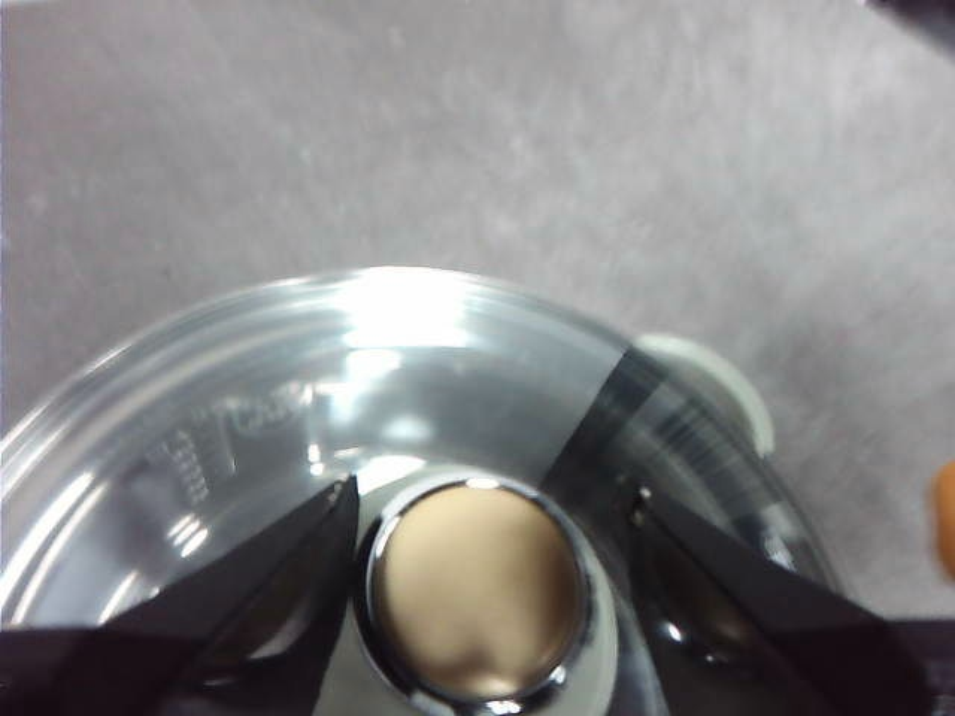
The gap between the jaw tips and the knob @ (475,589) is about 0.018 meters.
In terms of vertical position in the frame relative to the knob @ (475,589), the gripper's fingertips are further up.
